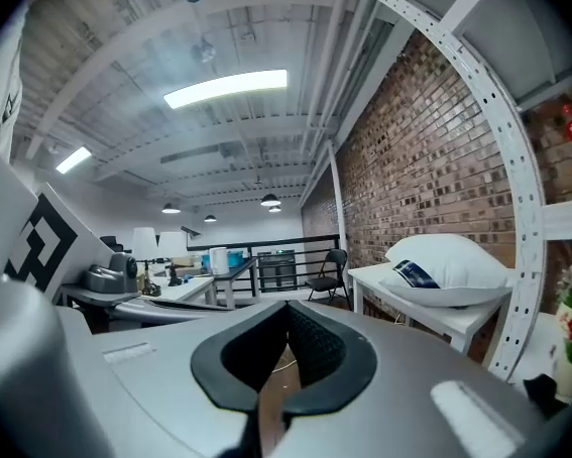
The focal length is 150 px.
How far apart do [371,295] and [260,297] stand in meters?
1.683

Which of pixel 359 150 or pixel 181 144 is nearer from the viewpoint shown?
pixel 359 150

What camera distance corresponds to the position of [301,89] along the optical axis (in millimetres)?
1644

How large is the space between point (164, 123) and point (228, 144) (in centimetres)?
120.5

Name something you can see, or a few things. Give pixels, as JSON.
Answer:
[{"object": "cushion", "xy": [446, 267]}]

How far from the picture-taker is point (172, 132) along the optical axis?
2.053 meters

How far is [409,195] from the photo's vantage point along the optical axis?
1.019 metres

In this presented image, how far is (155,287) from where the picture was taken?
685mm

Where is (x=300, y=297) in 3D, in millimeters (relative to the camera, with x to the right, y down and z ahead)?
(222, 1079, 2288)

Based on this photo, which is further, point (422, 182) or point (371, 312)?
point (371, 312)

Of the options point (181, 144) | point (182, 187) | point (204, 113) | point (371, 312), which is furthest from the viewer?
point (182, 187)

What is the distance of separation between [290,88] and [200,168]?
259.2 cm

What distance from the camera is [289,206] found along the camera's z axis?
4776mm

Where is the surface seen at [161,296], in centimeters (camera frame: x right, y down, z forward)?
(-68.2, 37.1, 66.5)

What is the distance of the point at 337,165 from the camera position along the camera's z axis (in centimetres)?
246.7

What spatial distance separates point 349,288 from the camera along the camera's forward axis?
2306mm

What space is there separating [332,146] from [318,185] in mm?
1698

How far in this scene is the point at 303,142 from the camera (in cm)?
241.0
